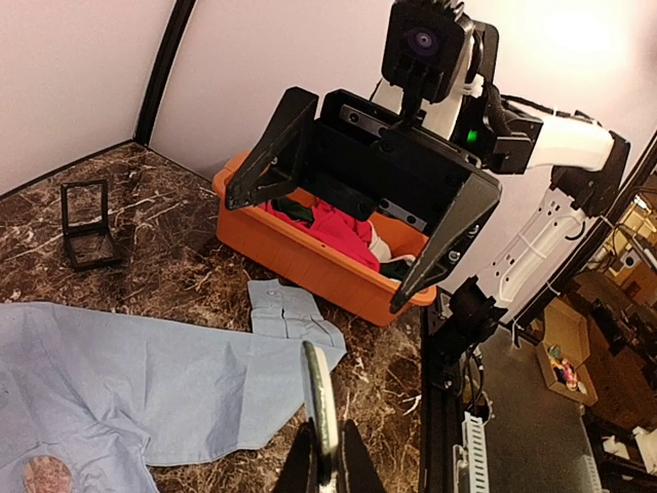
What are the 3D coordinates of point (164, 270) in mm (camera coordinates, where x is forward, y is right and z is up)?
(453, -214, -31)

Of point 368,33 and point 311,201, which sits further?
point 311,201

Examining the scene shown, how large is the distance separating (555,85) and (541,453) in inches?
26.89

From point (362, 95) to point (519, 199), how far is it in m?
0.386

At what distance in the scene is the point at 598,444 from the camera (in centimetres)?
55.1

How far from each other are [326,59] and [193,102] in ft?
1.029

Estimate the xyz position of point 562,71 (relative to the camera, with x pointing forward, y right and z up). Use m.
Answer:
(0.505, 0.464, 0.338)

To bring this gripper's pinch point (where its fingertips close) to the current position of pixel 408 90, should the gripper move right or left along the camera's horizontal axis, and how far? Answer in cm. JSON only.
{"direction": "right", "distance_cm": 4.3}

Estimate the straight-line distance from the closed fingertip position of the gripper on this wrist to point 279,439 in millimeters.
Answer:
294

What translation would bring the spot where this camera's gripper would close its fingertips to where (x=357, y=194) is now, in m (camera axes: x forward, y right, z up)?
(0.120, 0.021, 0.086)

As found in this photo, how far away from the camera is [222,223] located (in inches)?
20.52

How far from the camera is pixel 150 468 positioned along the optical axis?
25.1 cm

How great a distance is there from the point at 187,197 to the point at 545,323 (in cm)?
88.8

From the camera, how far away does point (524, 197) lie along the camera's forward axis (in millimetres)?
643

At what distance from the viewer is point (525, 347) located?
741mm

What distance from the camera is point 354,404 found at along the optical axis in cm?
42.2

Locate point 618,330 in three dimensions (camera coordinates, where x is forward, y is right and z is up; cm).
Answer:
(239.3, 278.0, -76.6)

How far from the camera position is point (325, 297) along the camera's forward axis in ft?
1.792

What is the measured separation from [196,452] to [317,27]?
0.694 metres

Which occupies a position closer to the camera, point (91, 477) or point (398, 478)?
point (91, 477)

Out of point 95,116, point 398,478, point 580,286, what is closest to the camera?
point 398,478

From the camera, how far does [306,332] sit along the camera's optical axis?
467 millimetres

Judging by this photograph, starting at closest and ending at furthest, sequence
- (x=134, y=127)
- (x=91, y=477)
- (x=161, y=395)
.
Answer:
(x=91, y=477), (x=161, y=395), (x=134, y=127)

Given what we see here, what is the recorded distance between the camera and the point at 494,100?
0.781ft

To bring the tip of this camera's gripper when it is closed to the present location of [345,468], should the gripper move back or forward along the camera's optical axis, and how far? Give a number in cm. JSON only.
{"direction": "back", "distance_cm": 2.6}

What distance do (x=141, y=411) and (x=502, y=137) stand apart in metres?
0.402

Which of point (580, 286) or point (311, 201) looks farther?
point (580, 286)
